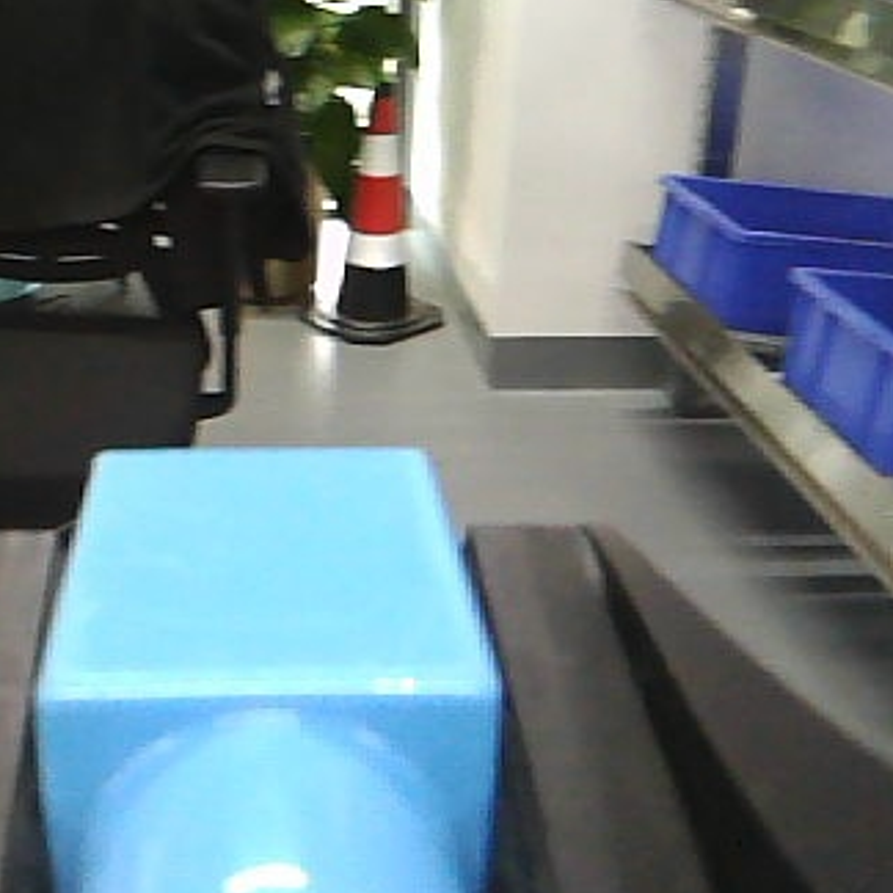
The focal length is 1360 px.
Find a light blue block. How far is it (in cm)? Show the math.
Position in the image: (263, 715)
Edge pixels: (37, 706), (503, 706)
Apparent span = 503 − 37 = 466 px
Physical span ≈ 2.9 cm
Depth = focal length × physical span ÷ apparent span = 1360 × 2.9 ÷ 466 = 8.5 cm
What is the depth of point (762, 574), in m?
2.019
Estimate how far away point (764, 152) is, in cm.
243.3
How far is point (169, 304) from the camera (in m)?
1.797
